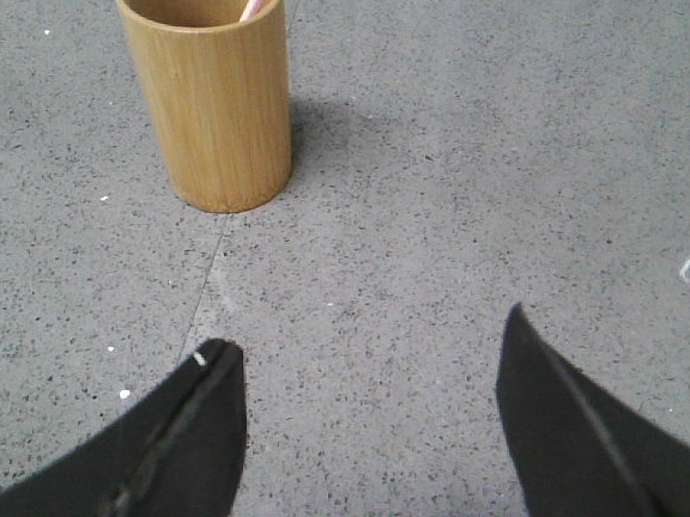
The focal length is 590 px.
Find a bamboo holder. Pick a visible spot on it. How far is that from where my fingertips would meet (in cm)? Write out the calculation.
Where the fingertips would meet: at (372, 377), depth ~ 11.7 cm
Bamboo holder: at (212, 73), depth ~ 28.8 cm
Forward = object depth - fingertip depth = 28.8 - 11.7 = 17.1 cm
Right of the fingertips ~ -7.3 cm
Down from the fingertips ~ -10.1 cm
Distance = sqrt(forward**2 + right**2 + down**2) = sqrt(17.1**2 + (-7.3)**2 + (-10.1)**2) = 21.2 cm
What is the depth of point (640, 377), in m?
0.311
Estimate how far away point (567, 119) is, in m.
0.440
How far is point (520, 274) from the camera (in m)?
0.350
